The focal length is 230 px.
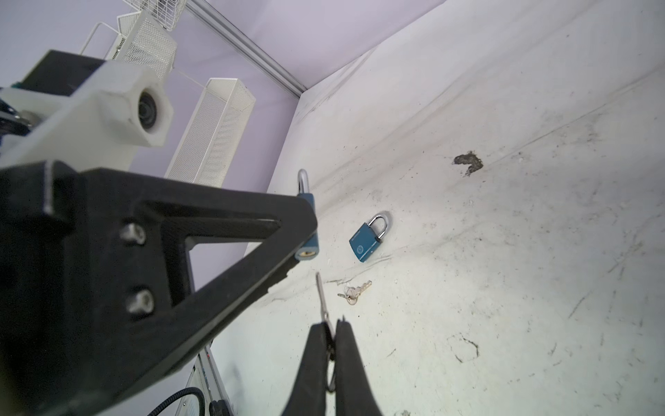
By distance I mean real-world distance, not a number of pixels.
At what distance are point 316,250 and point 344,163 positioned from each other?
33.1 centimetres

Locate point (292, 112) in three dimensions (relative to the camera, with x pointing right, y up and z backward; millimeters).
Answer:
(-115, 266, -747)

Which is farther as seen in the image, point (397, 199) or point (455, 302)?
point (397, 199)

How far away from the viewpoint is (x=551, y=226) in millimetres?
184

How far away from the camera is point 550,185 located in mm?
193

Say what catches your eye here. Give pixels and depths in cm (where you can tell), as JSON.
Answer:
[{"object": "brass keyway", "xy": [304, 254], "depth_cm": 10.9}, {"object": "key", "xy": [321, 293]}]

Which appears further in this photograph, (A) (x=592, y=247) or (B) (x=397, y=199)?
(B) (x=397, y=199)

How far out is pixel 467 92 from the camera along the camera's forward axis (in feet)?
0.927

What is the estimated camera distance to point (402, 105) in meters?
0.362

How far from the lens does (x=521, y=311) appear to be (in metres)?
0.180

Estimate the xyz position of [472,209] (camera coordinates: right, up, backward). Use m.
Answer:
(0.144, -0.007, -0.233)

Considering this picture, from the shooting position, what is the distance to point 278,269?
101 mm

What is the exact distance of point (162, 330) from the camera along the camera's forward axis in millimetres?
67

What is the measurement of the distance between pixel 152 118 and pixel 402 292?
0.259 m

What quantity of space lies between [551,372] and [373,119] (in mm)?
351

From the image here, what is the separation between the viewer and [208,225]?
102 millimetres

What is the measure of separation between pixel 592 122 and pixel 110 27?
0.760 meters

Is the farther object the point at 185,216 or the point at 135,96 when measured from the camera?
the point at 135,96
